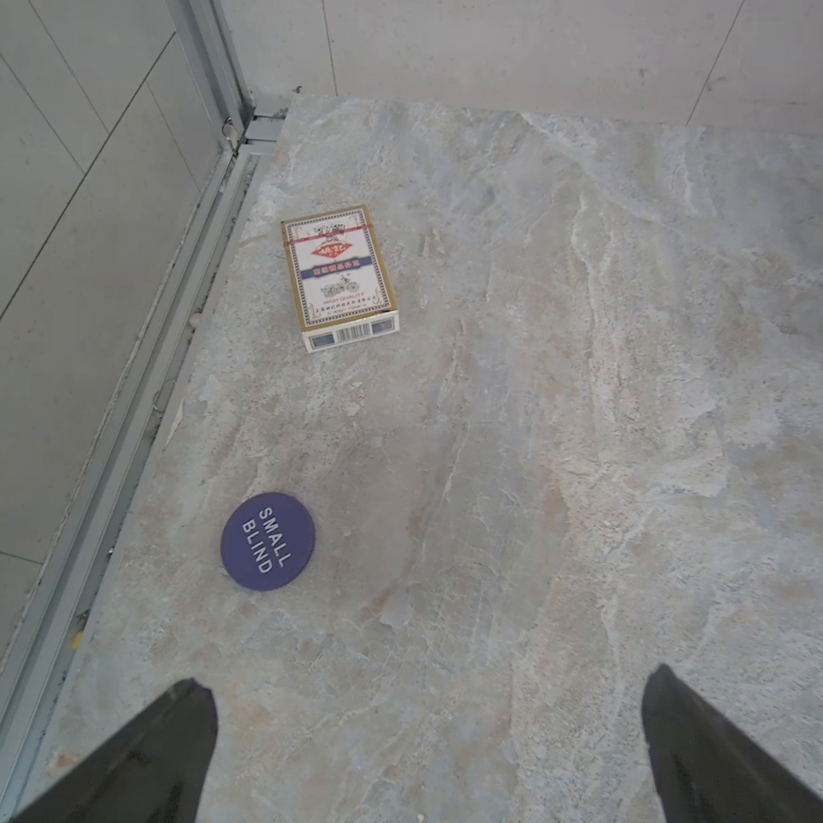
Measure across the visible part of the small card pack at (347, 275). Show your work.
Real size: about 5.6 cm
Edge pixels: (294, 287), (384, 268)
Size in the image = sqrt((384 - 294)^2 + (287 - 268)^2) = 92 px
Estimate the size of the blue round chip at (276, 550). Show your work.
Real size: about 4.7 cm
Edge pixels: (236, 509), (299, 573)
Size in the image = sqrt((299 - 236)^2 + (573 - 509)^2) = 90 px
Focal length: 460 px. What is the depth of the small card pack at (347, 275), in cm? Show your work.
Distance = focal length * real size / size in the image = 460 * 5.6 / 92 = 28.0 cm
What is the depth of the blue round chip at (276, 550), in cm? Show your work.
Distance = focal length * real size / size in the image = 460 * 4.7 / 90 = 24.0 cm
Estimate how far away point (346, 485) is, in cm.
24.9
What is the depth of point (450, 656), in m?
0.214
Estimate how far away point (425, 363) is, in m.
0.280
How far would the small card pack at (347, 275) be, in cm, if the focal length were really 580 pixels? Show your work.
Distance = focal length * real size / size in the image = 580 * 5.6 / 92 = 35.3 cm
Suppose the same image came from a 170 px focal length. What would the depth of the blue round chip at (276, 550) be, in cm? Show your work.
Distance = focal length * real size / size in the image = 170 * 4.7 / 90 = 8.9 cm
